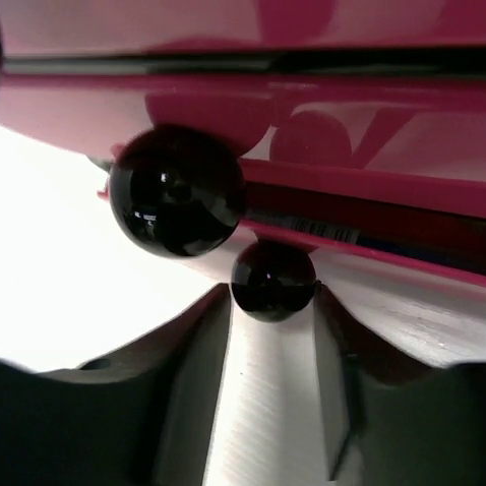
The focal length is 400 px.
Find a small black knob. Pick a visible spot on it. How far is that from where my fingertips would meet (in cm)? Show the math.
Where the fingertips would meet: at (271, 294), depth ~ 14.9 cm
Small black knob: at (272, 277), depth ~ 13.1 cm
Ahead = object depth - fingertip depth = 13.1 - 14.9 = -1.8 cm
Right of the fingertips ~ 0.1 cm
Down from the fingertips ~ -0.8 cm
Distance = sqrt(ahead**2 + right**2 + down**2) = sqrt((-1.8)**2 + 0.1**2 + (-0.8)**2) = 2.0 cm
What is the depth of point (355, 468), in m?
0.071
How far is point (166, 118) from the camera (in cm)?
8.4
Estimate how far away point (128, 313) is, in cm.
21.6
